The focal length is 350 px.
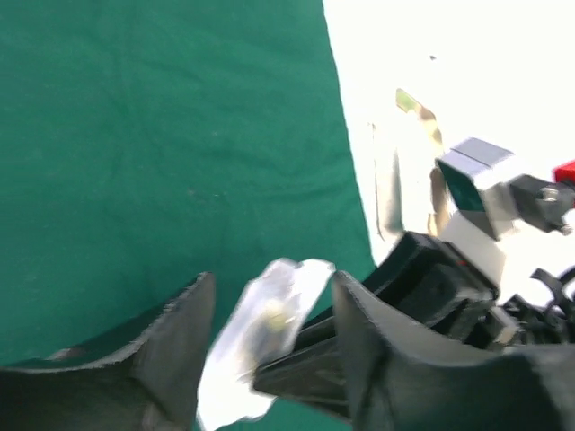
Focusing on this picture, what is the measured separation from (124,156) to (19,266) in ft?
0.330

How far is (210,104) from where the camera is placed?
326 mm

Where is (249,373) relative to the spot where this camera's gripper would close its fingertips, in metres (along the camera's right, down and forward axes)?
(-0.016, 0.060, 0.040)

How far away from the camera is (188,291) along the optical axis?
11.6 cm

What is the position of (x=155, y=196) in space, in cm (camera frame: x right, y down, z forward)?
(-10.8, -1.8, 27.5)

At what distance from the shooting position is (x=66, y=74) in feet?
0.802

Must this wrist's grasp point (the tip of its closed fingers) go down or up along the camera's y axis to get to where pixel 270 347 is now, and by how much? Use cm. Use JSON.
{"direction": "down", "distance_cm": 4.5}

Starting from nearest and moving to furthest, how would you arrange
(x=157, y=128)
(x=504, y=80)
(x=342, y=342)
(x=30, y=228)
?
1. (x=342, y=342)
2. (x=30, y=228)
3. (x=157, y=128)
4. (x=504, y=80)

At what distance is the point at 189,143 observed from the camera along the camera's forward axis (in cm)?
30.4

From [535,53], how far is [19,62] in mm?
799

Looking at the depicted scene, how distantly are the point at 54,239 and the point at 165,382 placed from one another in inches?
7.33

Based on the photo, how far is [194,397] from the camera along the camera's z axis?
113 mm

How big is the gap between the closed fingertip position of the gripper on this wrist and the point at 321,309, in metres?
0.248

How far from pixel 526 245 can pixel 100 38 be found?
316mm

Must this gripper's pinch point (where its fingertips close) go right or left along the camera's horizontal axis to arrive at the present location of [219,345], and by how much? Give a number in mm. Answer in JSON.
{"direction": "left", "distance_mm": 31}

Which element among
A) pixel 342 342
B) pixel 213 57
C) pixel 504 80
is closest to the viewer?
pixel 342 342

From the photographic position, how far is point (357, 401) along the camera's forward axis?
0.331ft

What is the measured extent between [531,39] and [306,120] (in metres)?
0.549

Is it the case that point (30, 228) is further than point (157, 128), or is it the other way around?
point (157, 128)

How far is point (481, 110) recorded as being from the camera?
0.730 m

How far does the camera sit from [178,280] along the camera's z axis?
0.277 metres

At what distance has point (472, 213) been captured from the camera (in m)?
0.184

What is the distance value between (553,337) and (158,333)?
0.694ft

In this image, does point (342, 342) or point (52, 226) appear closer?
point (342, 342)

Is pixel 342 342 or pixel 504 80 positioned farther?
pixel 504 80

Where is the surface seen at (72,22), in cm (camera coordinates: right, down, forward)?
(-16.1, -14.3, 25.2)

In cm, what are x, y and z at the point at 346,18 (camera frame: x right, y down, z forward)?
(8.0, -30.1, 52.3)
